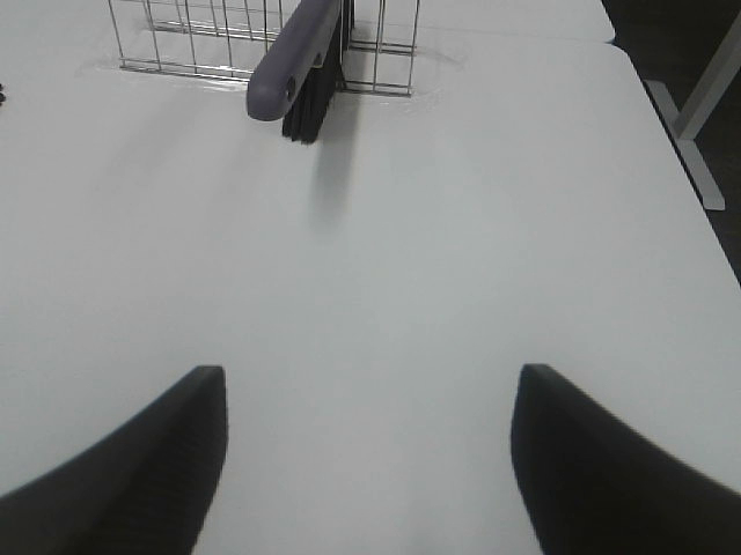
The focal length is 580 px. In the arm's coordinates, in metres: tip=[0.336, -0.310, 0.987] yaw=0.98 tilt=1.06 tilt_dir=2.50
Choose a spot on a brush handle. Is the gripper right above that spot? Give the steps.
Brush handle: pixel (296, 51)
Spot straight below the gripper: below the picture
Error right in the picture ≈ -0.037 m
Error up in the picture ≈ 0.317 m
Picture right, in the arm's axes = (cos(yaw), sin(yaw)) = (cos(0.98), sin(0.98)) = (0.557, 0.830)
Picture up, in the arm's axes = (-sin(yaw), cos(yaw)) = (-0.830, 0.557)
Move = error right * picture right + error up * picture up = -0.037 * (0.557, 0.830) + 0.317 * (-0.830, 0.557) = (-0.284, 0.146) m
Target = tip + move = (0.336, -0.310) + (-0.284, 0.146) = (0.052, -0.164) m
Distance to move = sqrt((-0.284)^2 + 0.146^2) = 0.319 m
Lined up (within 0.02 m)? 0.319 >= 0.02, so no
